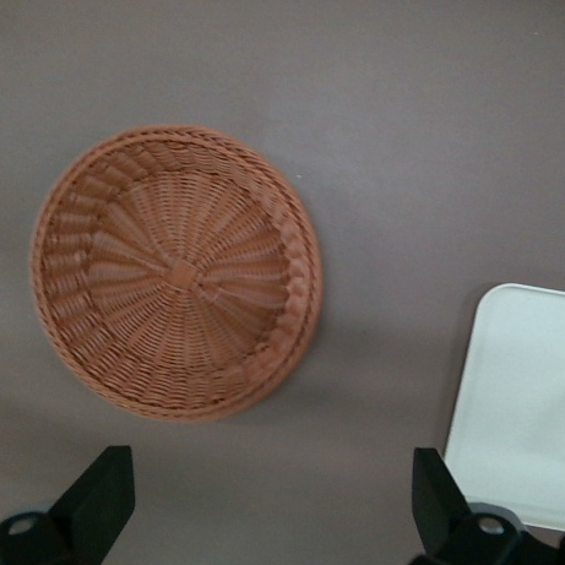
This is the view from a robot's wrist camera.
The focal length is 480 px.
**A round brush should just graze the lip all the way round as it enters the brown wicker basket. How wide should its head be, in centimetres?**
27.4

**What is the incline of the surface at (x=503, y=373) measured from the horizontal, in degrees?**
0

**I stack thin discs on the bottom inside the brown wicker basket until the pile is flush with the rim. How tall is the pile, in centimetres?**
4.7

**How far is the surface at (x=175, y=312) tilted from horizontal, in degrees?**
1

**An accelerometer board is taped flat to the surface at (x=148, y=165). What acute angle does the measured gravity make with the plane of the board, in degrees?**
33

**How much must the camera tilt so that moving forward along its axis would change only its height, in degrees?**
9

